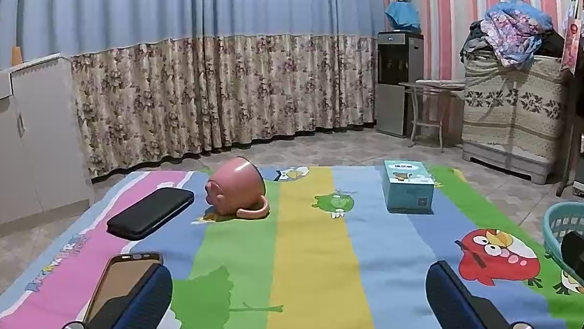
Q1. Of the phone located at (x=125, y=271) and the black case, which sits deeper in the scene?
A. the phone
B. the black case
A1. B

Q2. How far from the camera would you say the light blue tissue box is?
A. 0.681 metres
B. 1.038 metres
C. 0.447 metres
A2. C

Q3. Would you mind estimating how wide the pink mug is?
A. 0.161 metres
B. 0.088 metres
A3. B

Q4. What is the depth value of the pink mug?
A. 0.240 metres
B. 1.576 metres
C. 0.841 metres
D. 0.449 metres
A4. D

